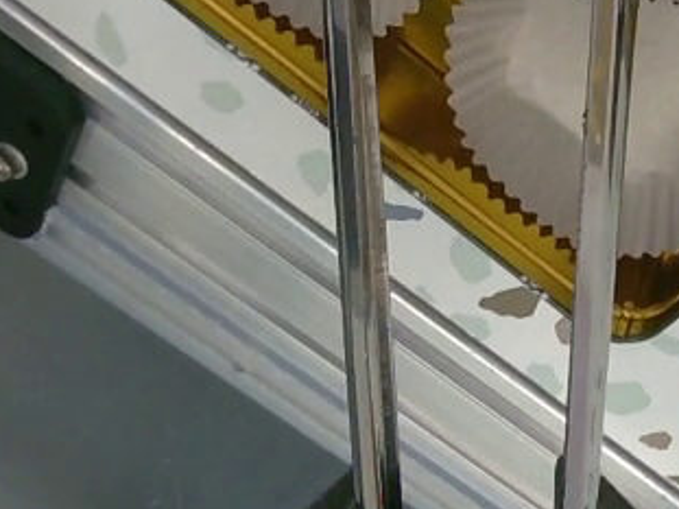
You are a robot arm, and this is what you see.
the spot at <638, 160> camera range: 200 millimeters.
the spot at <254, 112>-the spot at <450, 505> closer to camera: The spot at <254, 112>.
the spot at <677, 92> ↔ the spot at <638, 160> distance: 21 millimeters.
